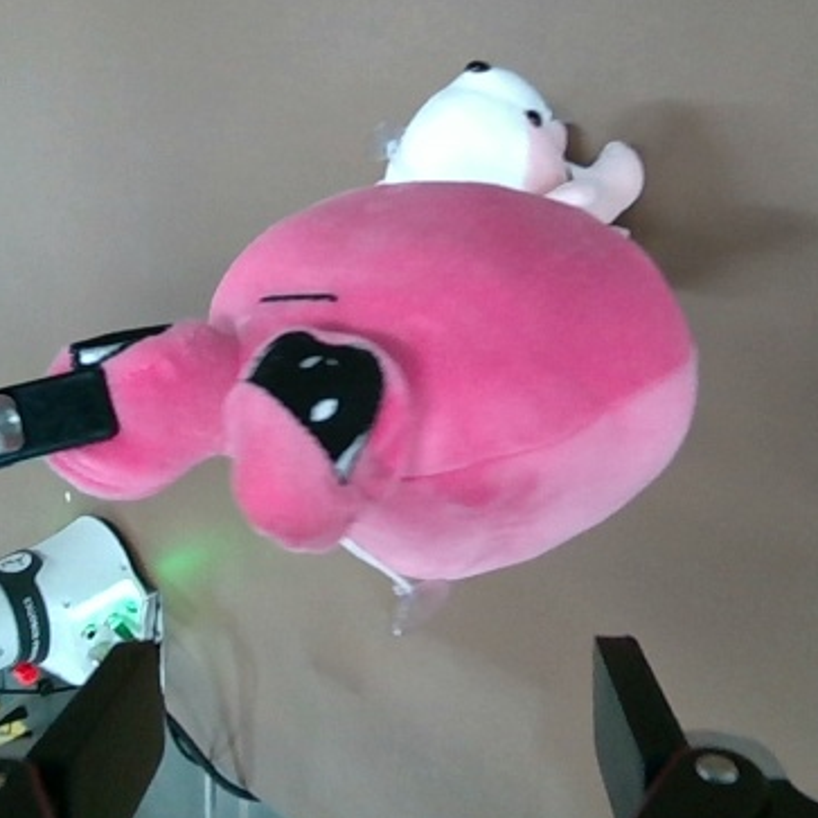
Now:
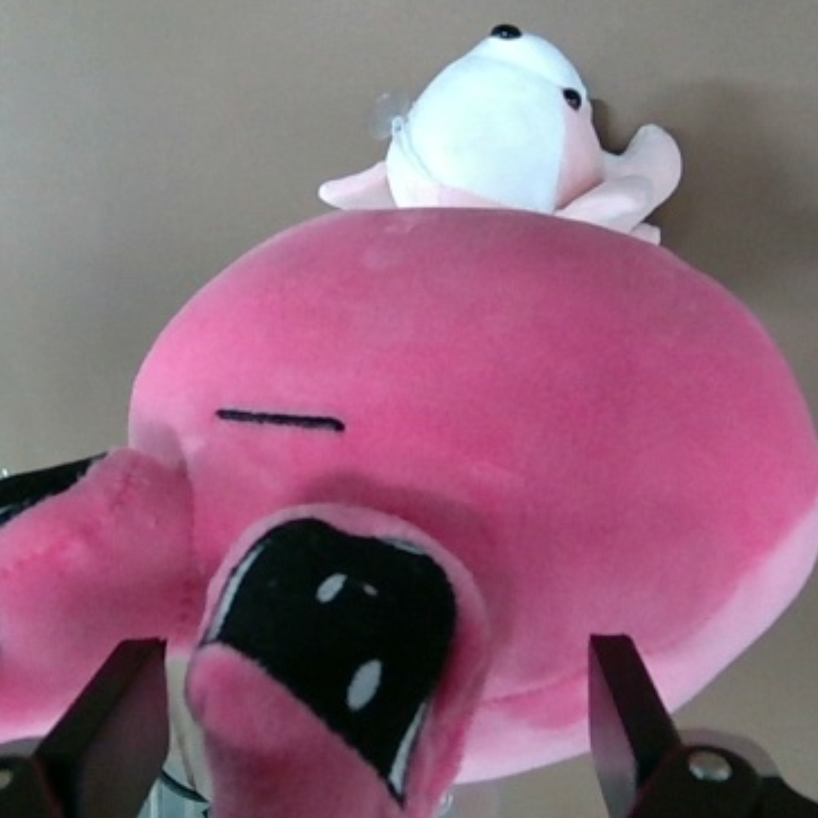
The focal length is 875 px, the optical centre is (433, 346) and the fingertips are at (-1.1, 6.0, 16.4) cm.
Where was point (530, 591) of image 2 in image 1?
[446, 398]
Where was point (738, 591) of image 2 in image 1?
[600, 421]
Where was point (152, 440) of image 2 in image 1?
[219, 321]
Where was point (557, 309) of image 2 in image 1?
[483, 232]
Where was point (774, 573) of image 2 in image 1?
[634, 419]
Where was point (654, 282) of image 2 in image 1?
[563, 225]
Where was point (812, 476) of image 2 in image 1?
[674, 356]
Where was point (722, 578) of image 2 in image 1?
[585, 407]
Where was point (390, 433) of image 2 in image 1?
[364, 301]
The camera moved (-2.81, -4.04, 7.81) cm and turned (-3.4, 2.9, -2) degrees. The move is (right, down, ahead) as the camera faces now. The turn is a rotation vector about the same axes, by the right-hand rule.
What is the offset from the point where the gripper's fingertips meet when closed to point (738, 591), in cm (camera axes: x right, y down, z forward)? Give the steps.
Match in image 1: (600, 421)
Lens distortion: small
With the camera's turn undone = (600, 421) rotated by (3.4, -2.9, 2) degrees = (552, 373)
Shift in y = 373 − 591 = -218 px
Pixels from centre = 373 − 346 = 27 px
Depth = (focal length × move down − pixels from centre × move ahead) / shift = (875 × (-4.04) − 27 × 7.81) / (-218) = (-3535 − 210.87) / (-218) = -3745.87 / (-218) = 17.2 cm
Right of the camera = (x − centre x) × depth / focal length = (738 − 433) × 17.2 / 875 = 6.0 cm
Down from the camera = (y − centre y) × depth / focal length = (591 − 346) × 17.2 / 875 = 4.8 cm
From the fingertips = (right, down, depth) − fingertips = (6.0, 4.8, 17.2) − (-1.1, 6.0, 16.4) = (7.1, -1.2, 0.8) cm
Between the fingers? no
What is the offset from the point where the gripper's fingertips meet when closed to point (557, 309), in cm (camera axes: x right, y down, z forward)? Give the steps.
Match in image 1: (483, 232)
Lens distortion: small
With the camera's turn undone = (483, 232) rotated by (3.4, -2.9, 2) degrees = (444, 180)
Shift in y = 180 − 309 = -129 px
Pixels from centre = 180 − 346 = -166 px
Depth = (focal length × move down − pixels from centre × move ahead) / shift = (875 × (-4.04) − (-166) × 7.81) / (-129) = (-3535 − (-1296.46)) / (-129) = -2238.54 / (-129) = 17.4 cm
Right of the camera = (x − centre x) × depth / focal length = (557 − 433) × 17.4 / 875 = 2.5 cm
Down from the camera = (y − centre y) × depth / focal length = (309 − 346) × 17.4 / 875 = -0.7 cm
From the fingertips = (right, down, depth) − fingertips = (2.5, -0.7, 17.4) − (-1.1, 6.0, 16.4) = (3.6, -6.7, 1.0) cm
Between the fingers? no
